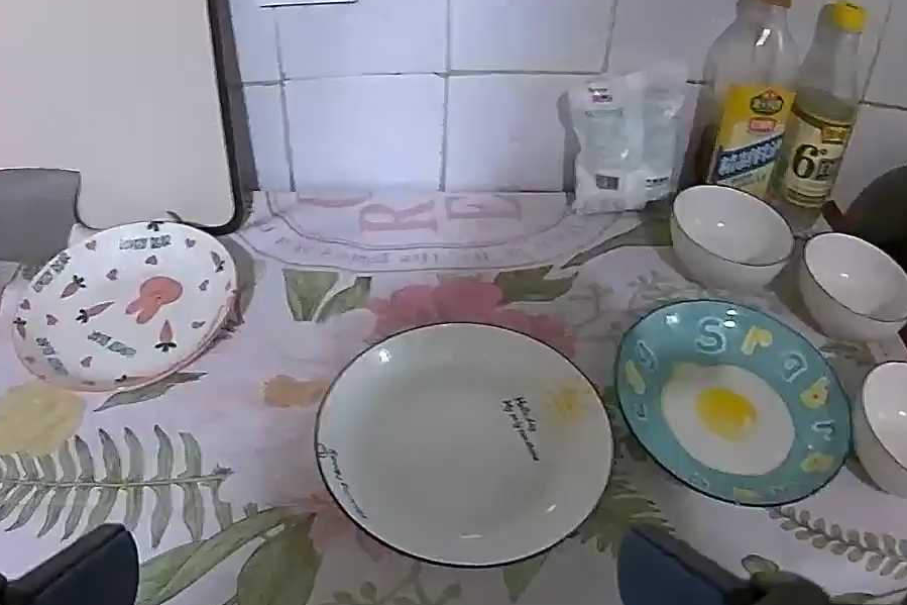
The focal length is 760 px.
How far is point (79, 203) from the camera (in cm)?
68.8
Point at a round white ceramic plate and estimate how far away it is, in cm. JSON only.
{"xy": [465, 444], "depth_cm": 54.6}
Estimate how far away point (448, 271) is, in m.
0.672
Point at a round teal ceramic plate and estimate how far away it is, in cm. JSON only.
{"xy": [728, 399], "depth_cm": 55.8}
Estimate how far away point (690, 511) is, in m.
0.501
